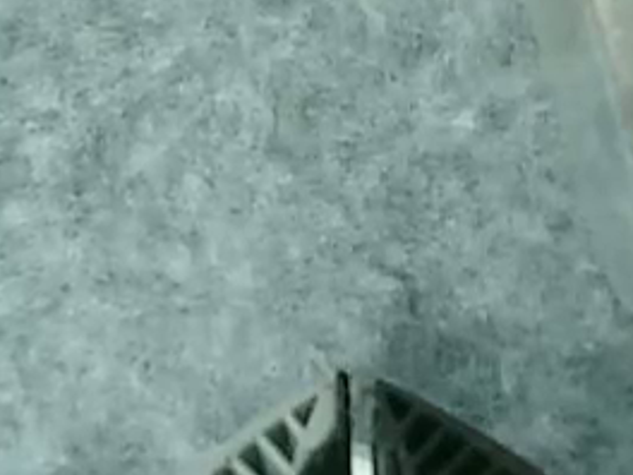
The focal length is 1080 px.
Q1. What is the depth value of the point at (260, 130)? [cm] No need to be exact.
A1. Roughly 17 cm.

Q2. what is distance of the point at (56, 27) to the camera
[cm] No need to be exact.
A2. Close to 18 cm.

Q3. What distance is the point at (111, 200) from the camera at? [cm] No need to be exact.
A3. Roughly 17 cm.

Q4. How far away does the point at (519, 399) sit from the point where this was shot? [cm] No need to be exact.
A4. Roughly 15 cm from the viewpoint.

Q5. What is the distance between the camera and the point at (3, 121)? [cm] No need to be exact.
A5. The depth is 18 cm.

